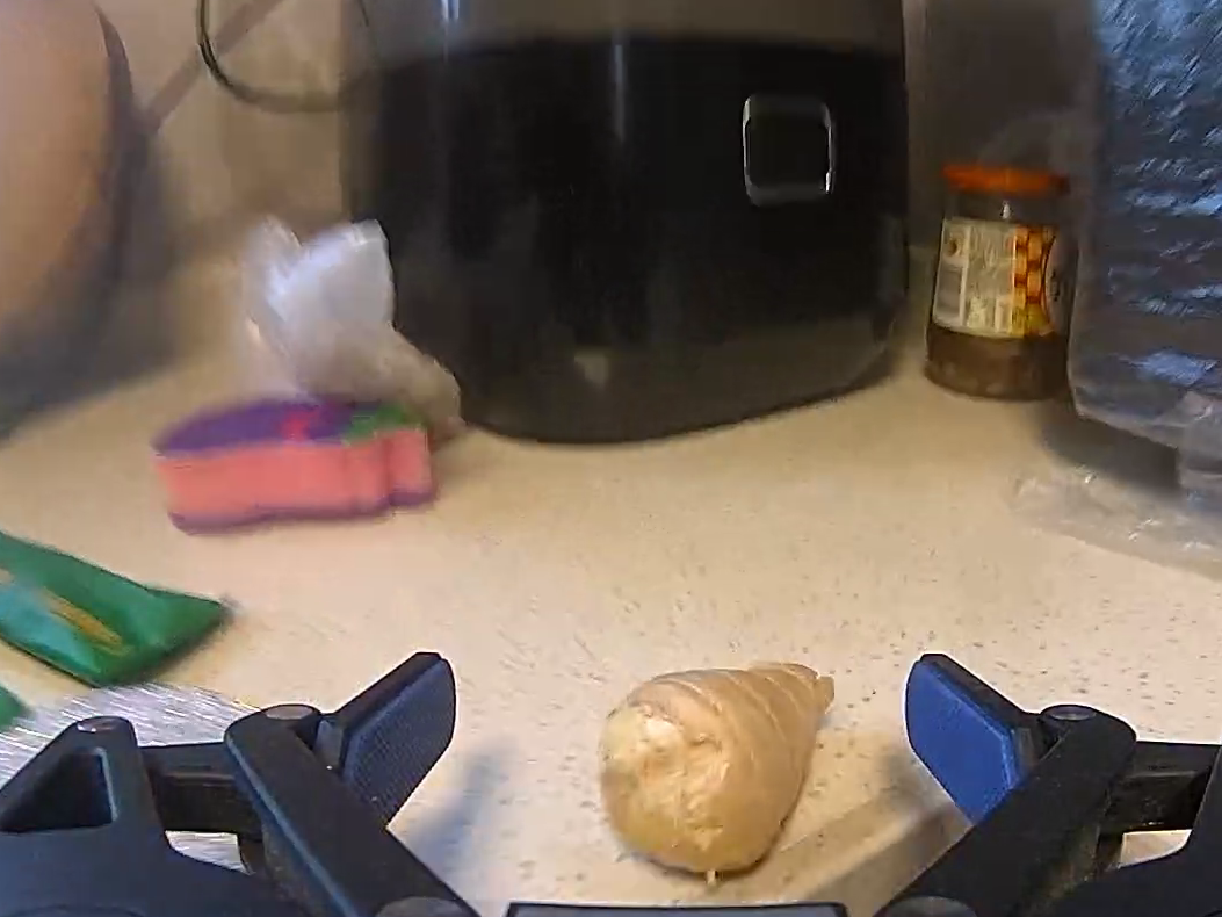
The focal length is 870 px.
> In the OpenGL convention, where the camera looks down the negative z axis, which object has a z value nearer to zero, the ginger stub or the cooker? Answer in JSON.
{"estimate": "the ginger stub"}
> Which of the ginger stub or the cooker would a wiper moving upward from the image's bottom border reach sooner? Answer in JSON.
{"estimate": "the ginger stub"}
